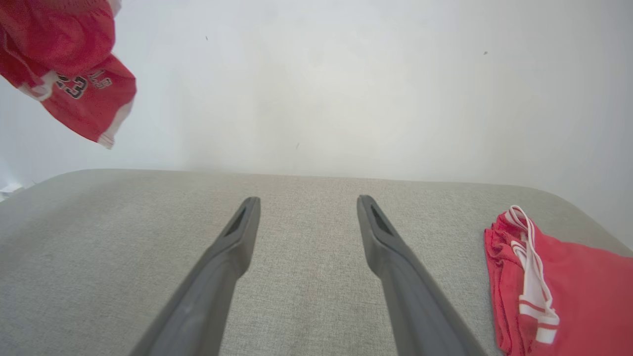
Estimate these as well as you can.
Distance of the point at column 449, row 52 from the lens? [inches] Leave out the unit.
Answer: 18.1
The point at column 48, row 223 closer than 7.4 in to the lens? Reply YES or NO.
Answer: NO
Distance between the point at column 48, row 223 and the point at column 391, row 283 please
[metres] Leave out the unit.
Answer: 0.489
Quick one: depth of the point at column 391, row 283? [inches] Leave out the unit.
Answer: 2.8
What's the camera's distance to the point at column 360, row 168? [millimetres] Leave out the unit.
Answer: 604
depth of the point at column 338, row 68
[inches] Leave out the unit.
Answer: 19.9
